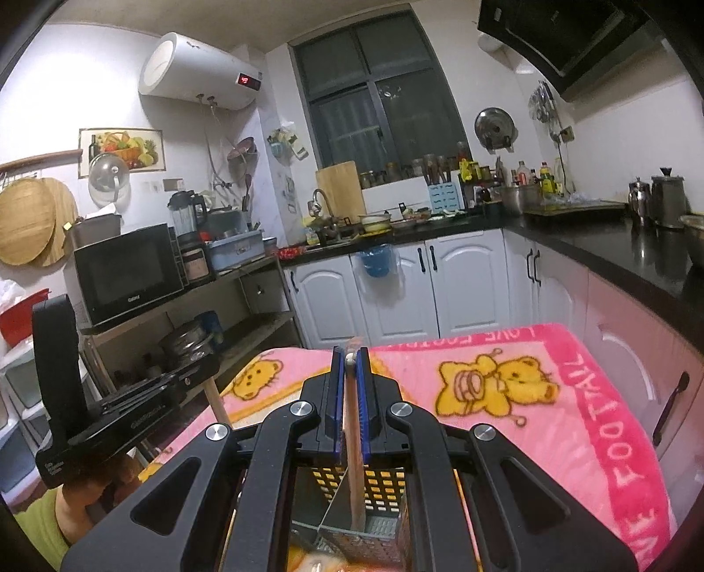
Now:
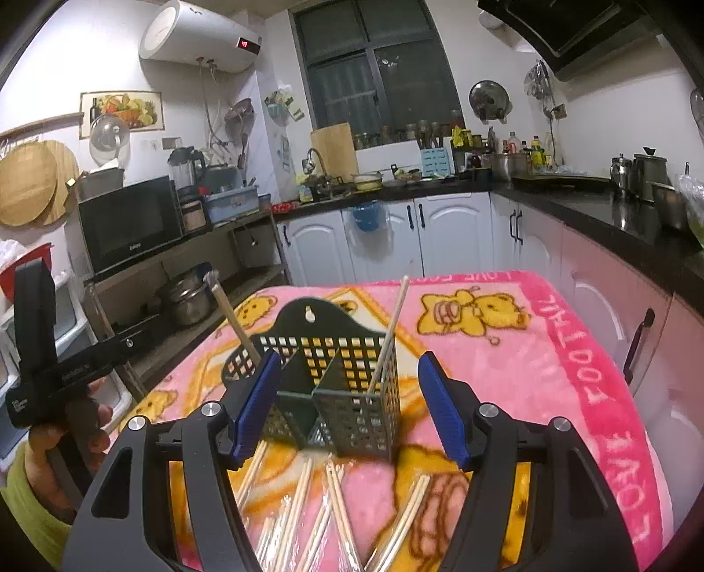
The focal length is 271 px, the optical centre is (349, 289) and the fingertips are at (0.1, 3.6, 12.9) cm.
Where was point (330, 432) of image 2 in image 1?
[340, 548]
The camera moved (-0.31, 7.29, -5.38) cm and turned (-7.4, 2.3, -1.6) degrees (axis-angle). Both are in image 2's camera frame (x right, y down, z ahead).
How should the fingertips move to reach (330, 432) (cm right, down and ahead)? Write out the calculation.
Match in image 1: (340, 548)
Lens distortion: too large to triangulate
Depth: about 24.4 cm
Right of the camera: about -1.9 cm
Down from the camera: about 14.3 cm
From the fingertips = (right, down, depth) - fingertips = (-1.9, 14.3, 24.4) - (0.1, 3.6, 12.9) = (-2.0, 10.7, 11.5) cm
Between the fingers? no
